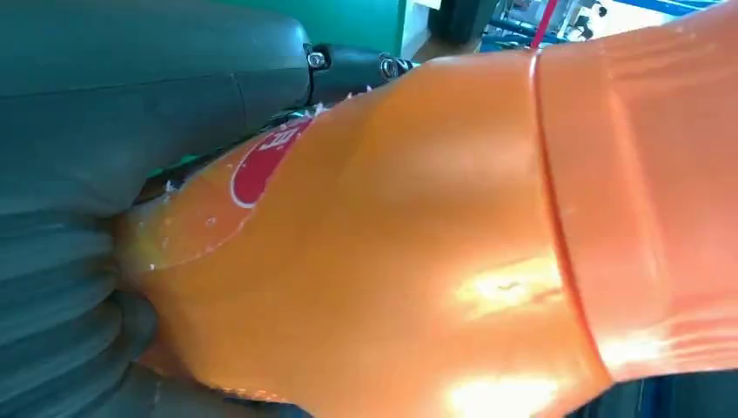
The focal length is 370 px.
Estimate the distance between the camera and the spot at (x=327, y=32). Report lengths in cm. Leave out the unit.

51.9

Distance from the spot at (x=331, y=31) to the spot at (x=327, y=32), in cm? Leave out the unit.

0.7

Please report the distance between the lens and the spot at (x=331, y=31). Report lengths in cm. Leave out the unit.

52.4

